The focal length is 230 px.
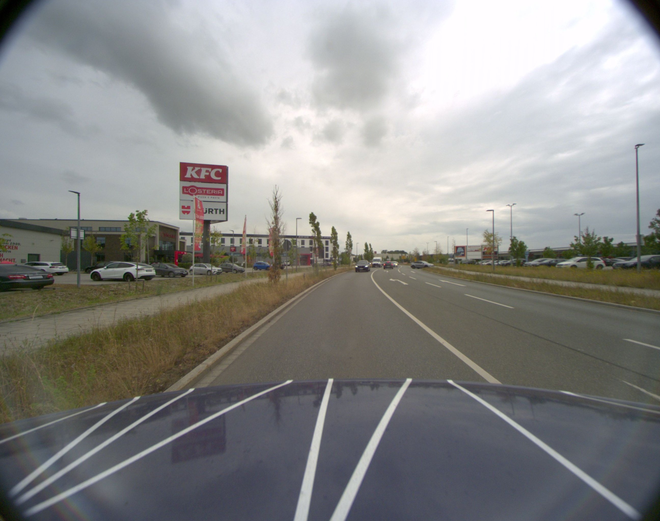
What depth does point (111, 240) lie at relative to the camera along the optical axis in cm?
4277

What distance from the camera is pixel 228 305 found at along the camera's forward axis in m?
8.17

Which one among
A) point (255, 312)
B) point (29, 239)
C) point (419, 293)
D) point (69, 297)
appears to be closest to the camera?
point (255, 312)

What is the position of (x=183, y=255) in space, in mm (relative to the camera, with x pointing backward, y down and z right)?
(-44890, -1546, -28647)

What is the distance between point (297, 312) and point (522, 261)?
136 feet

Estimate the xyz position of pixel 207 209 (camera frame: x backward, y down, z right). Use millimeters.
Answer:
(-43006, -9974, -22908)

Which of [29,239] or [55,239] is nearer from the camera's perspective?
[29,239]

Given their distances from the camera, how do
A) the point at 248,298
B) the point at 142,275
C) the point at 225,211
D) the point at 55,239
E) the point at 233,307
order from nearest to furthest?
the point at 233,307 < the point at 248,298 < the point at 142,275 < the point at 55,239 < the point at 225,211

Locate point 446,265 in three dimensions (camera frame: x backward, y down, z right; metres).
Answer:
(-54.02, 0.47, 26.85)

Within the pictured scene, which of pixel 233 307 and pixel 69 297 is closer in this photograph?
pixel 233 307

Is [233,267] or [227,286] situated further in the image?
[233,267]

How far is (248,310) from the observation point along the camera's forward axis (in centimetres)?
729

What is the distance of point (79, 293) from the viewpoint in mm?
13511

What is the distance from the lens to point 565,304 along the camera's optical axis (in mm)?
9109

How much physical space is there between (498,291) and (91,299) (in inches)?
908

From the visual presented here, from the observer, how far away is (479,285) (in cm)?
1580

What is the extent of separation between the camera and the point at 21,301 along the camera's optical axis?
11.0m

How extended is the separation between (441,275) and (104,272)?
3110cm

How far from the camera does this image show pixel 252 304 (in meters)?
8.63

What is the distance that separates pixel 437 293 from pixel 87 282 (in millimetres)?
25842

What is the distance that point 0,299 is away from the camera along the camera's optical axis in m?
10.7

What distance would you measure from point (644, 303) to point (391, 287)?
974 cm

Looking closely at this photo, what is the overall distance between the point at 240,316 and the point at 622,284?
19.9 meters
